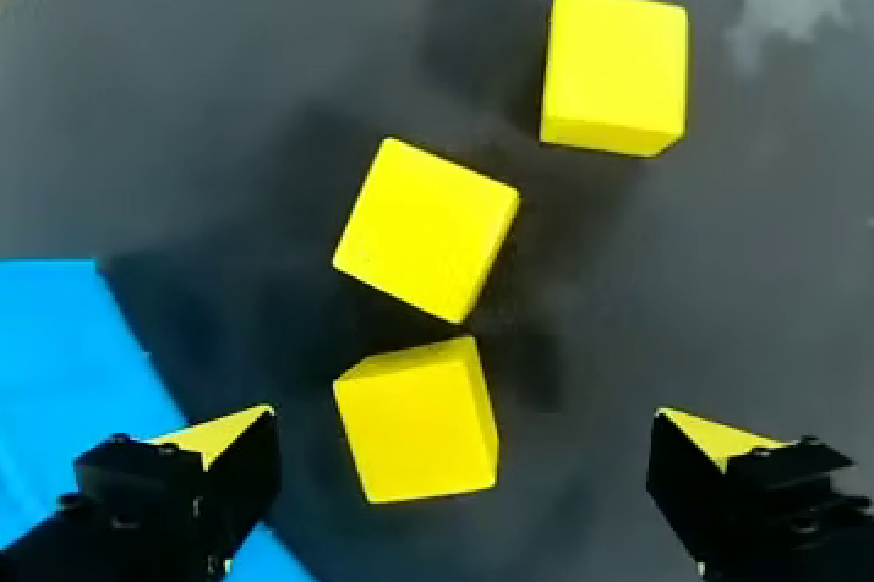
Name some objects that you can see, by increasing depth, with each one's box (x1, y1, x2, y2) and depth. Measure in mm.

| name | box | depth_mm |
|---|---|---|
| yellow cube | [333, 337, 499, 504] | 106 |
| yellow cube | [333, 139, 519, 323] | 106 |

